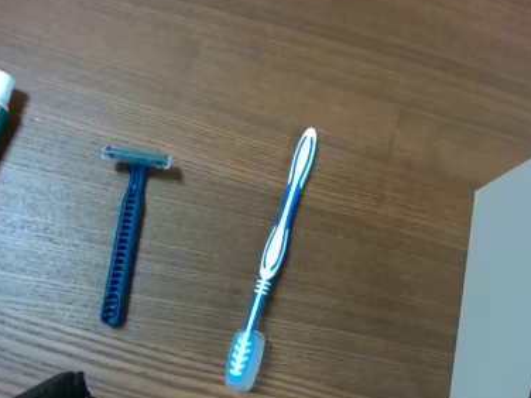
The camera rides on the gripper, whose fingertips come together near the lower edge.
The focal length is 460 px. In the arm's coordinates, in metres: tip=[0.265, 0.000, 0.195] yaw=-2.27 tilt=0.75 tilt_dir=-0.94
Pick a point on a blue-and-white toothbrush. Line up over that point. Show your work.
Blue-and-white toothbrush: at (245, 357)
Spot straight below the gripper: (240, 372)
Error right in the picture ≈ 0.002 m
Error up in the picture ≈ 0.008 m
Picture right, in the arm's axes = (cos(yaw), sin(yaw)) = (cos(-2.27), sin(-2.27)) = (-0.644, -0.765)
Picture up, in the arm's axes = (-sin(yaw), cos(yaw)) = (0.765, -0.644)
Move = error right * picture right + error up * picture up = 0.002 * (-0.644, -0.765) + 0.008 * (0.765, -0.644) = (0.005, -0.007) m
New position = tip + move = (0.265, 0.000) + (0.005, -0.007) = (0.270, -0.007) m
Distance to move = sqrt(0.005^2 + (-0.007)^2) = 0.009 m
Already lined up (within 0.02 m)? 0.009 < 0.02, so yes
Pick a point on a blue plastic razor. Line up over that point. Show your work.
Blue plastic razor: at (141, 161)
Spot straight below the gripper: (240, 372)
Error right in the picture ≈ -0.070 m
Error up in the picture ≈ 0.131 m
Picture right, in the arm's axes = (cos(yaw), sin(yaw)) = (cos(-2.27), sin(-2.27)) = (-0.644, -0.765)
Picture up, in the arm's axes = (-sin(yaw), cos(yaw)) = (0.765, -0.644)
Move = error right * picture right + error up * picture up = -0.070 * (-0.644, -0.765) + 0.131 * (0.765, -0.644) = (0.145, -0.031) m
New position = tip + move = (0.265, 0.000) + (0.145, -0.031) = (0.410, -0.031) m
Distance to move = sqrt(0.145^2 + (-0.031)^2) = 0.148 m
Already lined up (within 0.02 m)? 0.148 >= 0.02, so no
